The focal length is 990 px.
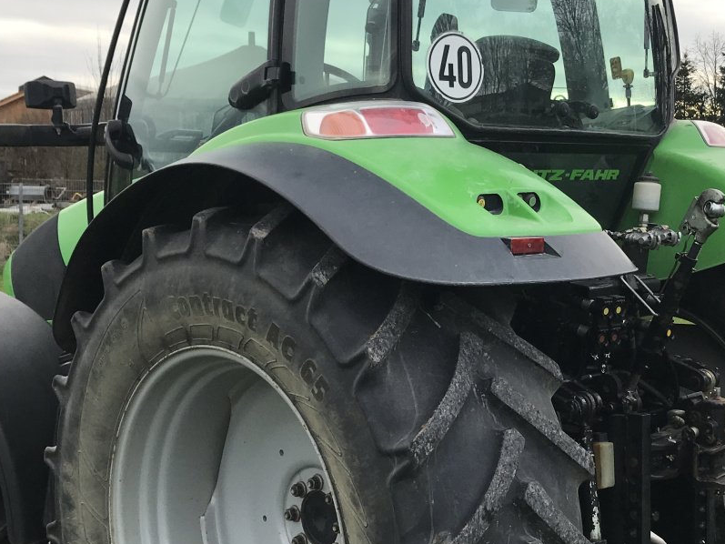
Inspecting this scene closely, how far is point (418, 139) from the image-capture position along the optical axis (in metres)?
2.24

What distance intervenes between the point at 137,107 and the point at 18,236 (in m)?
15.7

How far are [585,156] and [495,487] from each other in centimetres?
131

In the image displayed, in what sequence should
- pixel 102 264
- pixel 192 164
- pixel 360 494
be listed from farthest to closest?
1. pixel 102 264
2. pixel 192 164
3. pixel 360 494

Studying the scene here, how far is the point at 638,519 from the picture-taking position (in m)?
2.42

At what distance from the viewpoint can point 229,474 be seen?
2.71 m

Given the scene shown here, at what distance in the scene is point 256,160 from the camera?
2.21 meters

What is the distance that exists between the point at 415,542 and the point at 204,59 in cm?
184

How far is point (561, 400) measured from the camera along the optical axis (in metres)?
2.49

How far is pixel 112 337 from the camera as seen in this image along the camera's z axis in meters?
2.50

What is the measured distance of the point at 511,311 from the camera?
2105 millimetres

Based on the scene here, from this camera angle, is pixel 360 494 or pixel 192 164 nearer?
pixel 360 494

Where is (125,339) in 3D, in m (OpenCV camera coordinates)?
(-0.57, 0.16, 2.46)

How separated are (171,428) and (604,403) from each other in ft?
3.66

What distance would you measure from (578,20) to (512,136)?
51cm

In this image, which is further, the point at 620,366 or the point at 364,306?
the point at 620,366

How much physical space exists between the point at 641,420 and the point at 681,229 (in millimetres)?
535

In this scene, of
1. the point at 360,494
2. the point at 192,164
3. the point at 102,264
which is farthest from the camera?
the point at 102,264

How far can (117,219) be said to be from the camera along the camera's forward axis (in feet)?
9.06

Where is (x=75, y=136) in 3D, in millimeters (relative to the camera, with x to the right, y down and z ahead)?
(-1021, -484, 3719)

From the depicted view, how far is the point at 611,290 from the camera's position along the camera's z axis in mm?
2534

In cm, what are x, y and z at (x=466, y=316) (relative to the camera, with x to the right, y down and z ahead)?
(21, 9, 201)

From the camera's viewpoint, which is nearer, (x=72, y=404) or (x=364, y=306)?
(x=364, y=306)
